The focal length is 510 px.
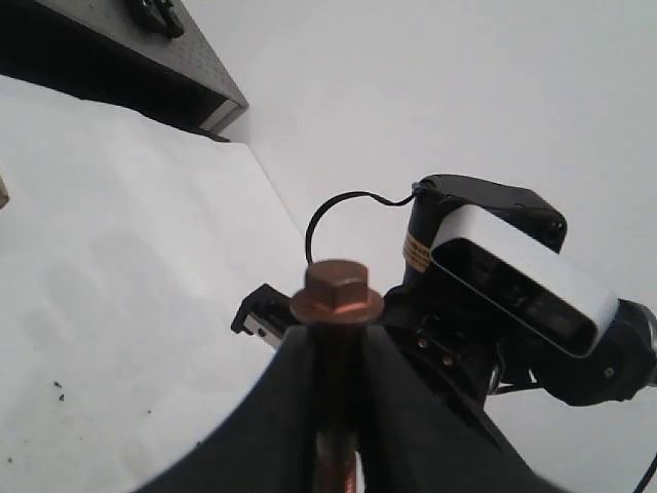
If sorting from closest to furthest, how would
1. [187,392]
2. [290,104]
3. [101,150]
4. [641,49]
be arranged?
[187,392], [101,150], [641,49], [290,104]

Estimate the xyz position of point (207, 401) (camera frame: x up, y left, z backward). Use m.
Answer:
(-0.146, 0.100, -0.422)

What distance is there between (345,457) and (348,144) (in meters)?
0.766

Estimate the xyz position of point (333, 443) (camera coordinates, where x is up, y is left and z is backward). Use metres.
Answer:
(-0.048, -0.001, -0.111)

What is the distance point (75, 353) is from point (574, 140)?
2.267 ft

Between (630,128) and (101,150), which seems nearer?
(101,150)

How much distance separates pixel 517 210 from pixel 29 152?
39.5 cm

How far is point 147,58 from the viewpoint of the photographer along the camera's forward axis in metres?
0.641

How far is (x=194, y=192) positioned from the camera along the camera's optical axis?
63.8 cm

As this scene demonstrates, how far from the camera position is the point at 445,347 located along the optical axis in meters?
0.229

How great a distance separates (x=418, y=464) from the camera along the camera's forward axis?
0.065 m

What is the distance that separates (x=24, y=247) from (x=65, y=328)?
6.7cm

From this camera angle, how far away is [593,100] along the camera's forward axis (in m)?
0.731

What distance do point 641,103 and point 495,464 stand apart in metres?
0.793

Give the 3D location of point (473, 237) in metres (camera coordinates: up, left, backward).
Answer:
(-0.005, -0.059, -0.208)

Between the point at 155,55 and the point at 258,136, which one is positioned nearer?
the point at 155,55

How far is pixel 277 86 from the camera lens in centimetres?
90.3

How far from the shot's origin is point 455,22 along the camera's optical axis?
79.5 centimetres

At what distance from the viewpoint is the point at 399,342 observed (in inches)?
8.84

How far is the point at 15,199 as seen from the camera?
0.383 m

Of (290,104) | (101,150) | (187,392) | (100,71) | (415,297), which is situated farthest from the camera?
(290,104)

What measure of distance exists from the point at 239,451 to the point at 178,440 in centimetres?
34.0

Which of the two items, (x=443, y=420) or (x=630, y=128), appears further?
(x=630, y=128)
